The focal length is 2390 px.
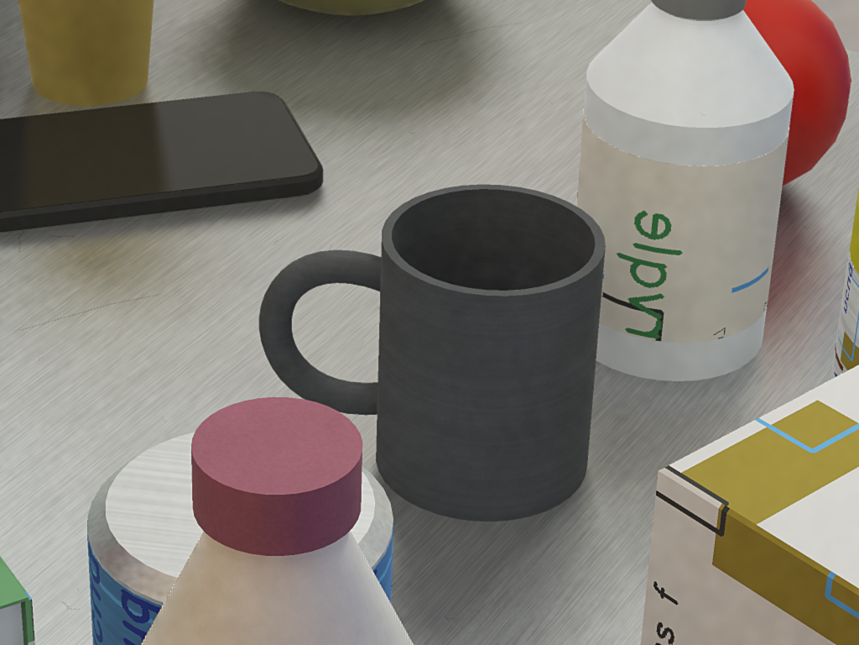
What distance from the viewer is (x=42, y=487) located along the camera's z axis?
725 mm

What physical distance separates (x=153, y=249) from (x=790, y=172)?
9.14 inches

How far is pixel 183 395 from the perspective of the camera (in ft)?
2.527

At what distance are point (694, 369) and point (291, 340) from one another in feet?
0.465

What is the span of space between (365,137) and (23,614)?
32.5 cm

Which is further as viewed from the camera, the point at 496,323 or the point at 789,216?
the point at 789,216

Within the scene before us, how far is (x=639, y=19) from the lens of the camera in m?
0.755

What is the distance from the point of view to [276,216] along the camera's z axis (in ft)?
2.861

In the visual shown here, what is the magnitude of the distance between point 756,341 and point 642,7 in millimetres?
281

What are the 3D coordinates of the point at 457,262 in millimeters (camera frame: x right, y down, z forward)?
(9, -19, 741)

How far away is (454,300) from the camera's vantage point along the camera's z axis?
67.9 centimetres

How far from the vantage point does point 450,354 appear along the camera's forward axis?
0.689 metres

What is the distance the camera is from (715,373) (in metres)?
0.789

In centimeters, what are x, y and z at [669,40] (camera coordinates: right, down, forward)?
(7.5, -8.7, 74.2)

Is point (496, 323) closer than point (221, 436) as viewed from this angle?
No

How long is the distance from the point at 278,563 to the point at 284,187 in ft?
1.553

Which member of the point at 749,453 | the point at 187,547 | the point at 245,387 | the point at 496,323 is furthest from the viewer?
the point at 245,387

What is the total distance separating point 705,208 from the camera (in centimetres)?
75.3

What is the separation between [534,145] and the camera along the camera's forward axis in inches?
36.46

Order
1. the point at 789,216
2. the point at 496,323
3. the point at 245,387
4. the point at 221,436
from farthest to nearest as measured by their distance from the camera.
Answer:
the point at 789,216, the point at 245,387, the point at 496,323, the point at 221,436

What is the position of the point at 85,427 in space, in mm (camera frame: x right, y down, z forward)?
(-108, 33, 753)

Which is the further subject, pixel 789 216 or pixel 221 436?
pixel 789 216

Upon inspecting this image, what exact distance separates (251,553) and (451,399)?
28.7 cm
